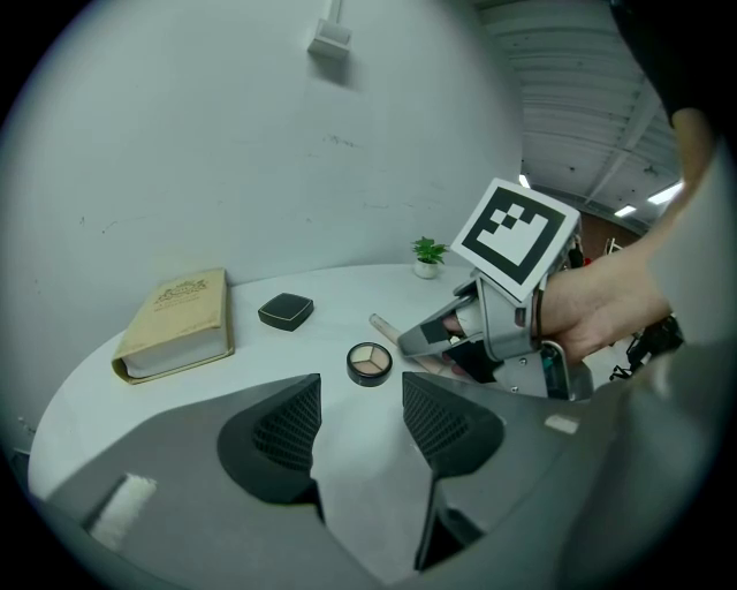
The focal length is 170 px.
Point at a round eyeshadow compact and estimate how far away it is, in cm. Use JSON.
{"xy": [370, 361], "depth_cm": 17.9}
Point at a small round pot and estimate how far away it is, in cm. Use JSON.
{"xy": [426, 271], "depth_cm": 41.7}
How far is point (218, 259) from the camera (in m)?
0.292
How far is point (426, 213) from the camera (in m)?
0.591
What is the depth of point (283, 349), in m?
0.201
